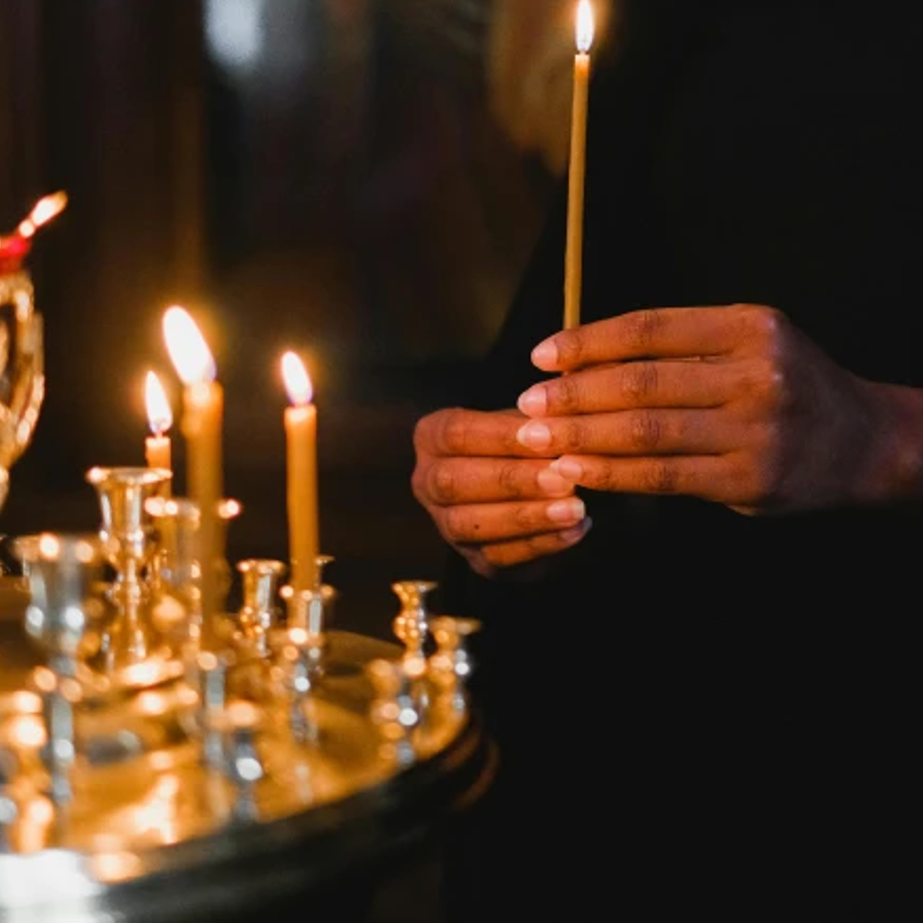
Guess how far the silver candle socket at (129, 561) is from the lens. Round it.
0.86 m.
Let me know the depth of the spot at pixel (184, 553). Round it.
0.85 m.
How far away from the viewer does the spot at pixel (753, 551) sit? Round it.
1.14 m.
